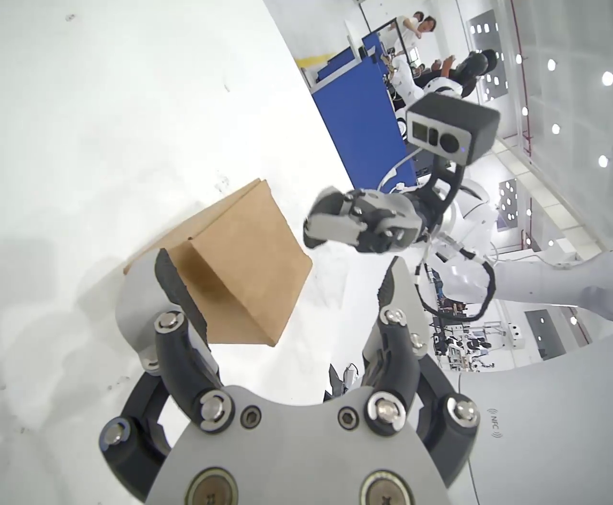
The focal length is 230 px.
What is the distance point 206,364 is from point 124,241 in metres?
0.126

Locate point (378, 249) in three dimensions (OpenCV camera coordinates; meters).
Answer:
(0.066, -0.003, 0.212)

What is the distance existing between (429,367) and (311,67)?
11.245ft

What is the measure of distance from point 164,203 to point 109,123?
6.6 centimetres

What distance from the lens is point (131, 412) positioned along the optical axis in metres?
0.068

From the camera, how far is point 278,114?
14.66 inches

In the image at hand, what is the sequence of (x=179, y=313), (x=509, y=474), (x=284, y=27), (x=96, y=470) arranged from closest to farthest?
(x=179, y=313), (x=96, y=470), (x=509, y=474), (x=284, y=27)

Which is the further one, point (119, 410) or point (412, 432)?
point (119, 410)

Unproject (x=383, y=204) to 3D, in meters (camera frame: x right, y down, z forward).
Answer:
(0.079, -0.050, 0.238)

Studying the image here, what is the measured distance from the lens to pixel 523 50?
460.5cm

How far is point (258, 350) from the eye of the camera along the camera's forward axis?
22.7 cm

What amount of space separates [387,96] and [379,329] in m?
1.110

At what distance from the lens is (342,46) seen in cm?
392.1

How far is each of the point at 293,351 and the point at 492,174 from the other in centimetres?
779.9

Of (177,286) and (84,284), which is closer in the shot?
(177,286)

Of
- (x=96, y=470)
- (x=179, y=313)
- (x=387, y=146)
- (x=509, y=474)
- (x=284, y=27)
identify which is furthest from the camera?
(x=284, y=27)

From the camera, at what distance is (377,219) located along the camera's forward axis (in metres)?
0.209

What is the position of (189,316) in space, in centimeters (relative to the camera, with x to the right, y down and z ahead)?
(-4.4, 2.4, 8.3)

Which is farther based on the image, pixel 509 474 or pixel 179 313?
pixel 509 474

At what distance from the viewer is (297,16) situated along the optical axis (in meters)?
2.702

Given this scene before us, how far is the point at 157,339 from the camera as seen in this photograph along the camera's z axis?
0.228ft

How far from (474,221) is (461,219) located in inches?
0.84

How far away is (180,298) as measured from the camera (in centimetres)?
8.5
